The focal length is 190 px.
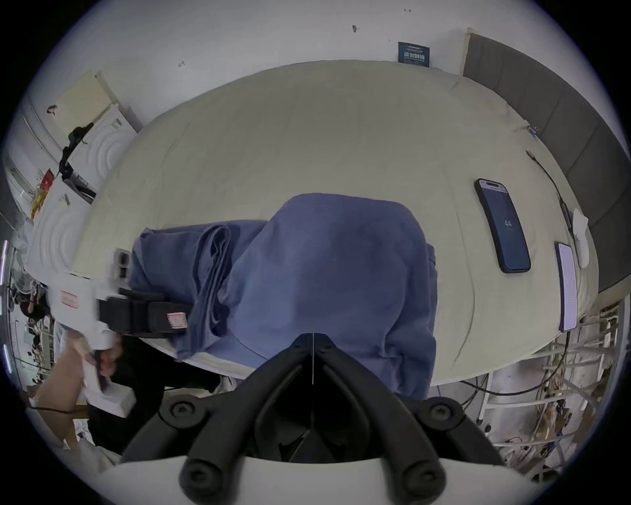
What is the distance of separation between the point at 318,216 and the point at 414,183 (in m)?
0.153

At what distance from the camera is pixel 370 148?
25.1 centimetres

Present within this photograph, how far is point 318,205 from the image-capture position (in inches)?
6.68

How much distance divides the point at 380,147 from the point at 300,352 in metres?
0.291

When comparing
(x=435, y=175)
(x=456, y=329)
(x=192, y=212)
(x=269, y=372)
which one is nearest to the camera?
(x=269, y=372)

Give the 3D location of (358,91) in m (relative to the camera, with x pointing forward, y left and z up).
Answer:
(0.337, -0.105, 0.394)

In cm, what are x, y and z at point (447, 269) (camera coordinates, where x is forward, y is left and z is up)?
(17.4, -14.6, -1.8)

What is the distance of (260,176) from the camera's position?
259mm

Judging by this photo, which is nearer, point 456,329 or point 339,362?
point 339,362

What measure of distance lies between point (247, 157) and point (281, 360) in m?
0.315

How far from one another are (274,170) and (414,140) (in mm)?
237

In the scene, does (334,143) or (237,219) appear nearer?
(237,219)

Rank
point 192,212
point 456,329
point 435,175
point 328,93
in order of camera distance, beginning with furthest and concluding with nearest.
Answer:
point 328,93 → point 192,212 → point 435,175 → point 456,329

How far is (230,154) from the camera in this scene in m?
0.297

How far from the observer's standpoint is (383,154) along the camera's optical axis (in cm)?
24.4

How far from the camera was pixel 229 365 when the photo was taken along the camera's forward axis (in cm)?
18.1

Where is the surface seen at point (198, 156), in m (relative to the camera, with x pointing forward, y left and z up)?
(0.319, 0.255, 0.208)

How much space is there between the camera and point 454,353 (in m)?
0.143

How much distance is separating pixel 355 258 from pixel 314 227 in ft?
0.150

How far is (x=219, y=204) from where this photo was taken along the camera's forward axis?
0.828 feet

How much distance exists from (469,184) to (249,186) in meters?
0.333

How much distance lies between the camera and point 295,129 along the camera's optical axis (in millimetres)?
295

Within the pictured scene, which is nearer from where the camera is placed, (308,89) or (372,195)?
(372,195)
